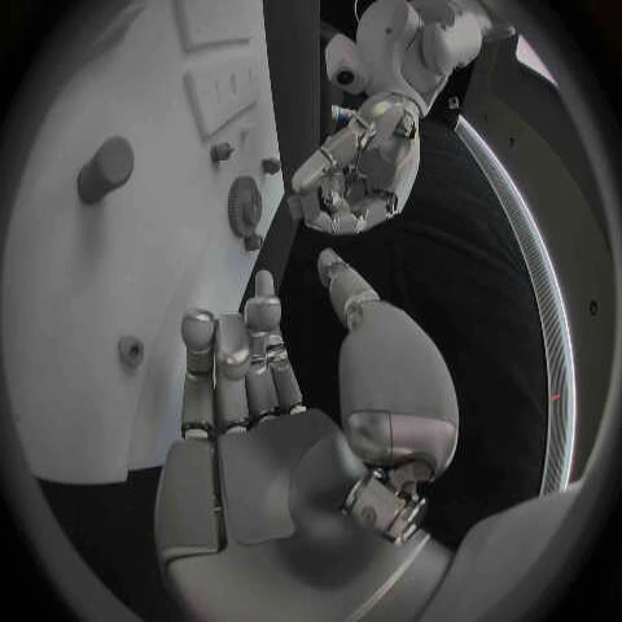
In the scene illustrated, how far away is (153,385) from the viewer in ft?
0.347

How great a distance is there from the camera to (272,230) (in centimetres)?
32.8

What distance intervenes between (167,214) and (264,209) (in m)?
0.184

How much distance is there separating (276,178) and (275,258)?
0.140 m

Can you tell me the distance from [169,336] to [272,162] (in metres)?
0.225

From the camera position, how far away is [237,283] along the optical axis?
229 millimetres

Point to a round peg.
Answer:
(104,167)

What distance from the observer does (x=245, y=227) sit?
201mm

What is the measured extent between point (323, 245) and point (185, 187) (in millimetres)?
722

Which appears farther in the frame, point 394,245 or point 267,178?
point 394,245

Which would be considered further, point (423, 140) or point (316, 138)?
point (423, 140)

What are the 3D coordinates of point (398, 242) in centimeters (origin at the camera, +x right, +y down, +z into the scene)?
(45.0, -26.0, 75.7)

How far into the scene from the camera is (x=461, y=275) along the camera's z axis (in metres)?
0.669

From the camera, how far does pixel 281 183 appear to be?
1.016ft

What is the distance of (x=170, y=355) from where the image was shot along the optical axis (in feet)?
0.407

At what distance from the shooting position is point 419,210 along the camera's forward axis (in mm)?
818

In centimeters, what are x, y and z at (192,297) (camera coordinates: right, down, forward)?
(-10.7, -0.9, 14.5)

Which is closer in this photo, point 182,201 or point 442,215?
point 182,201
